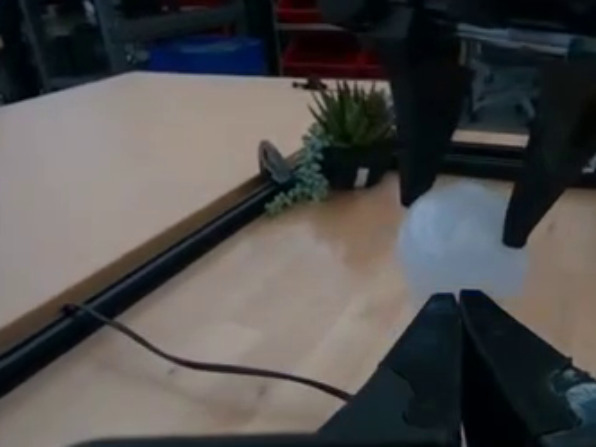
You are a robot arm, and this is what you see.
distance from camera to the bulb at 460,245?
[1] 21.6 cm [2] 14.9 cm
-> 1
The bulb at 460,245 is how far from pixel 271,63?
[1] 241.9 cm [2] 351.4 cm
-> 2
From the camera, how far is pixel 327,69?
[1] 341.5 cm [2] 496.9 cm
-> 1
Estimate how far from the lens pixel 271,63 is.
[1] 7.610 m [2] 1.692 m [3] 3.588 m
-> 3
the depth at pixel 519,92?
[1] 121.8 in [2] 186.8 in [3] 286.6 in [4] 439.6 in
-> 1
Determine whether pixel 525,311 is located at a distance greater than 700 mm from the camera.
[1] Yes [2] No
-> 2
